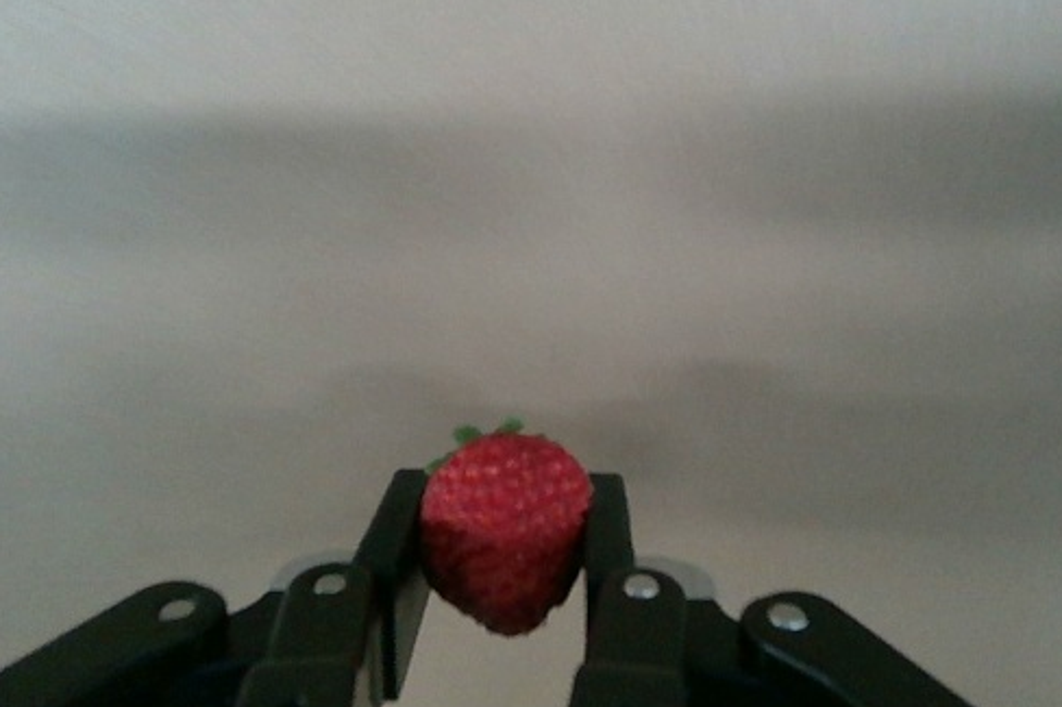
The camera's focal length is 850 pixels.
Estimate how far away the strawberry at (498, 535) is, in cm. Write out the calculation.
Actual span ≈ 3.0 cm
Edge pixels: (461, 610), (546, 441)
Apparent span = √((546 − 461)² + (610 − 441)²) = 189 px
Depth = focal length × actual span ÷ apparent span = 850 × 3.0 ÷ 189 = 13.5 cm
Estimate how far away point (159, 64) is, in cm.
18.9
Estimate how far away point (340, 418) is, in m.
0.21
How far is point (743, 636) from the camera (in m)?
0.11
